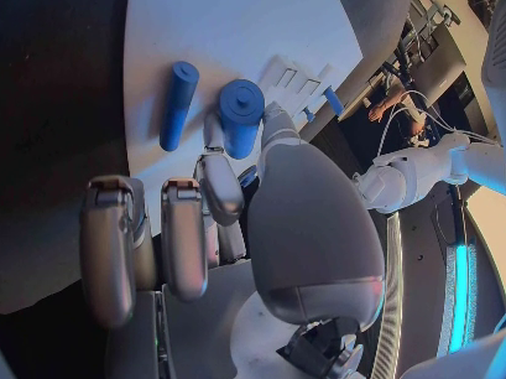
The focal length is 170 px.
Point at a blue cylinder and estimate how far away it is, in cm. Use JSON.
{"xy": [183, 76], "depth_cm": 7.3}
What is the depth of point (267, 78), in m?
0.14
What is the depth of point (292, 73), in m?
0.14
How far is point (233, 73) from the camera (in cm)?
11.3
